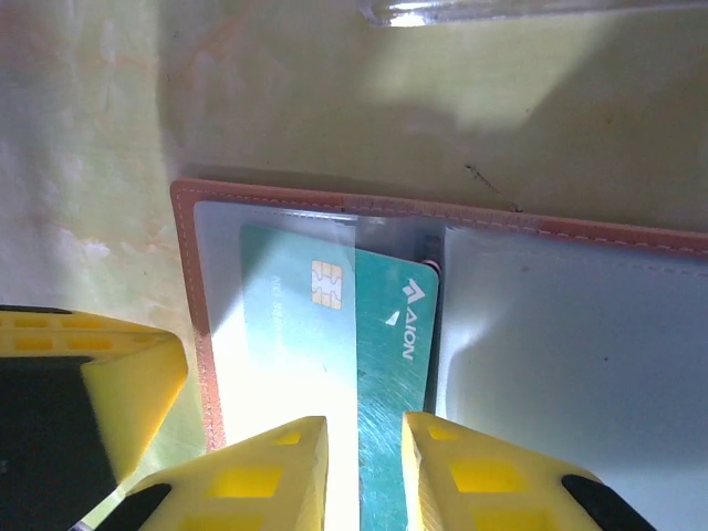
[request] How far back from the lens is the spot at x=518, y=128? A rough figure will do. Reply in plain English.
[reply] Relative to the camera, the spot at x=518, y=128 sits at a depth of 3 in.
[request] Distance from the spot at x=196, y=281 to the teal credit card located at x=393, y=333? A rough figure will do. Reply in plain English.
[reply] The straight-line distance between the teal credit card located at x=393, y=333 and the spot at x=196, y=281 is 3 in.
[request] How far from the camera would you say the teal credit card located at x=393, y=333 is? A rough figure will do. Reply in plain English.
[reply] From the lens, the teal credit card located at x=393, y=333 is about 4 in away.
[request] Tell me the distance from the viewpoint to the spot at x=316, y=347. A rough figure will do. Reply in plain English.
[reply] The camera is separated from the spot at x=316, y=347 by 5 in.
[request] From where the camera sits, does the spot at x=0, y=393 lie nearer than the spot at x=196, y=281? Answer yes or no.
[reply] yes
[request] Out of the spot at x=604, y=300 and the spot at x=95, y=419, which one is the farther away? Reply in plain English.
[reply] In this photo, of the spot at x=604, y=300 and the spot at x=95, y=419, the more distant one is the spot at x=95, y=419.
